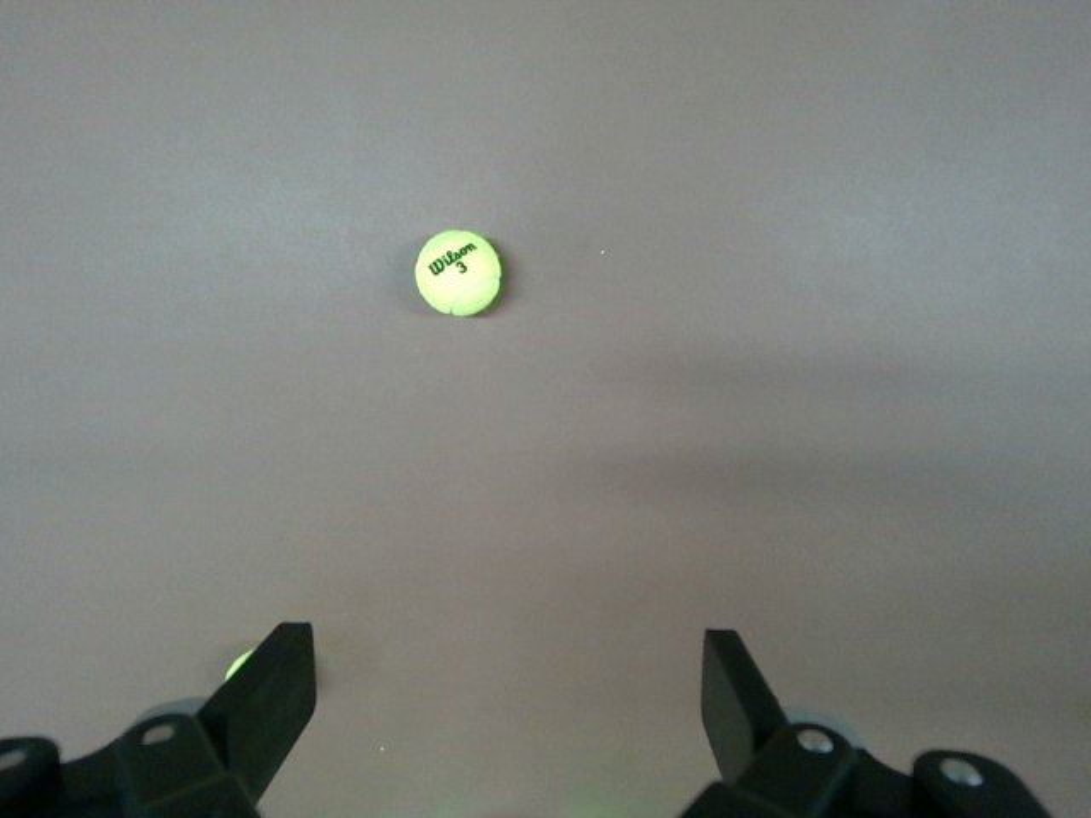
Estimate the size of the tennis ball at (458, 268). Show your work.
True size ~ 6.7 cm
Opposite edges: (458, 230), (458, 316)
Size in the image = 316 - 230 = 86 px
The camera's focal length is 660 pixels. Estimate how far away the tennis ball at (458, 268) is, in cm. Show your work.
Depth = focal length * true size / size in the image = 660 * 6.7 / 86 = 51.4 cm
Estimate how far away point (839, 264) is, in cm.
57.5
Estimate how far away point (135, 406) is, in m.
0.590
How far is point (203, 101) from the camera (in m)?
0.542
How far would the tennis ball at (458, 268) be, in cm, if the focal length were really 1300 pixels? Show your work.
Depth = focal length * true size / size in the image = 1300 * 6.7 / 86 = 101.3 cm
